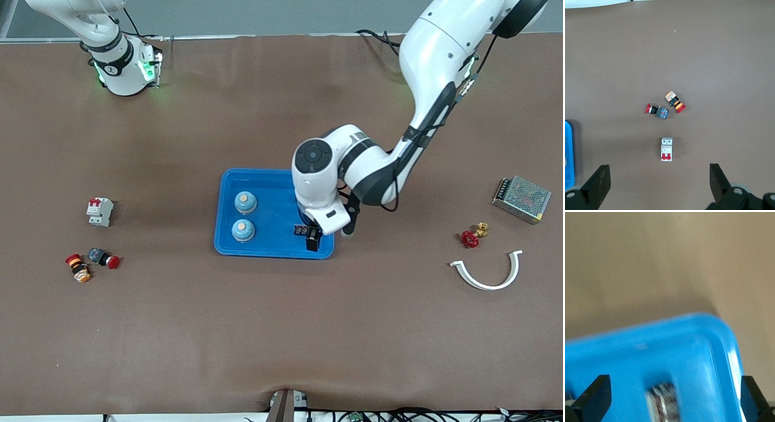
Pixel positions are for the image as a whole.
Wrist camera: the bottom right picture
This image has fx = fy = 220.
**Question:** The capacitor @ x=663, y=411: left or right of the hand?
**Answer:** left

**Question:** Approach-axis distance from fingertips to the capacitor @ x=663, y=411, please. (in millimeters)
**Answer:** about 61 mm

